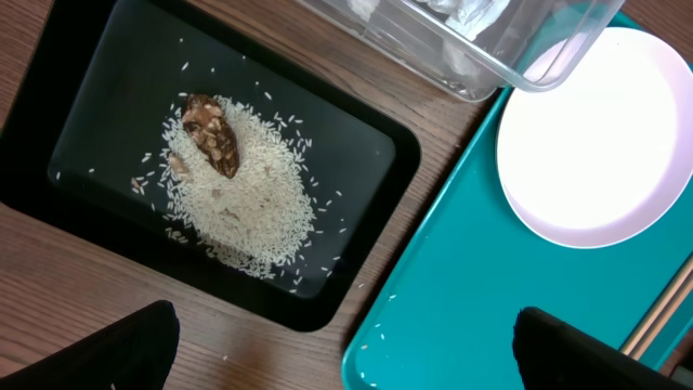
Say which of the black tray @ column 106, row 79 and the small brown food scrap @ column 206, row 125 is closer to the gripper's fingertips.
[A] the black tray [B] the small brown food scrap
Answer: B
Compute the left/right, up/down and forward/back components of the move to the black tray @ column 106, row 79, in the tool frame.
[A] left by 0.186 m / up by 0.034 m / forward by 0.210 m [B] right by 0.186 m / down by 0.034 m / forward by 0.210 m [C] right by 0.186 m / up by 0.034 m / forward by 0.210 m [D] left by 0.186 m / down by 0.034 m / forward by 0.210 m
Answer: A
